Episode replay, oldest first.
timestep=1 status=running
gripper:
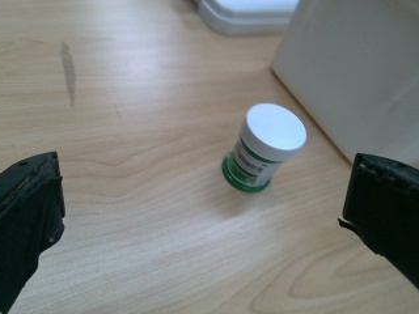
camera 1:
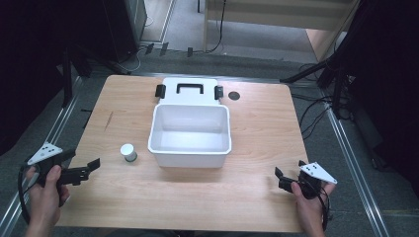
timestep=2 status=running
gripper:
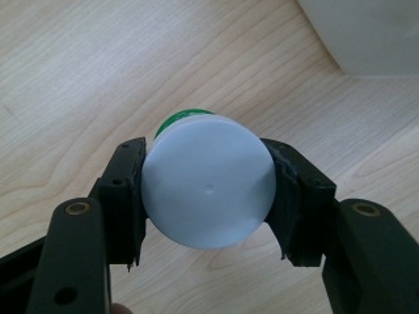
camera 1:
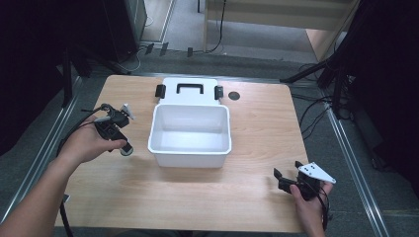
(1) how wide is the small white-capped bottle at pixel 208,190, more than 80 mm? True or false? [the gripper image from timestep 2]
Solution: False
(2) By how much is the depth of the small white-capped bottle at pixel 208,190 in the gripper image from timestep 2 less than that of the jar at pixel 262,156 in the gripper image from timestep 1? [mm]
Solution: 100 mm
